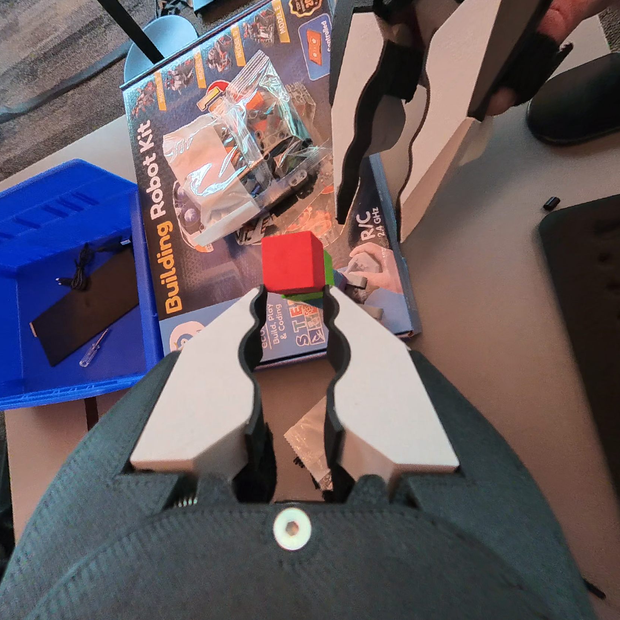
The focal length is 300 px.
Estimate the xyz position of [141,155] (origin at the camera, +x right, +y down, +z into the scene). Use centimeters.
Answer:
(-17.3, -15.6, 30.2)

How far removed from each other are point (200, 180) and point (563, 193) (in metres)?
0.294

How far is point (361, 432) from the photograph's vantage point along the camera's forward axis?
0.068 m

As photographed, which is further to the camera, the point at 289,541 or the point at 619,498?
the point at 619,498

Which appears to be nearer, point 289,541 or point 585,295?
point 289,541

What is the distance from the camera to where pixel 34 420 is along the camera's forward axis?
1.271 feet

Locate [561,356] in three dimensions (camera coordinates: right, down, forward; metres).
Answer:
(0.197, 0.038, 0.248)

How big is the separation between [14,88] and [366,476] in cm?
247.7

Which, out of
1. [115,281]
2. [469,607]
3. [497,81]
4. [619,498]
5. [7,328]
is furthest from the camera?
[7,328]

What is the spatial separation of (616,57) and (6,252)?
662 millimetres

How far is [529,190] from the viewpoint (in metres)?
0.264

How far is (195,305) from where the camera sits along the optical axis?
0.271 meters

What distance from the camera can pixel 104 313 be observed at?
365mm

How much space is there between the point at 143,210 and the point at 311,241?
0.245 meters

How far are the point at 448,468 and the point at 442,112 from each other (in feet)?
0.493

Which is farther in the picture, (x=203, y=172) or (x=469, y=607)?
(x=203, y=172)

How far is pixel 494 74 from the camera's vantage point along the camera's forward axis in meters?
0.128

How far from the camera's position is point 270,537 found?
1.85 inches

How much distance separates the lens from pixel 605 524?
23.0cm

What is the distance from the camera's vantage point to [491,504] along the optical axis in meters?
0.056

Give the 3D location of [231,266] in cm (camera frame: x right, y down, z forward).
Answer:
(-7.2, -3.7, 26.4)

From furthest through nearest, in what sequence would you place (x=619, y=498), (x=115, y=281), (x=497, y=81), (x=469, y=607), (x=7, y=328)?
(x=7, y=328) > (x=115, y=281) > (x=619, y=498) > (x=497, y=81) > (x=469, y=607)

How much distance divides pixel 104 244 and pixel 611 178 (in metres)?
0.501
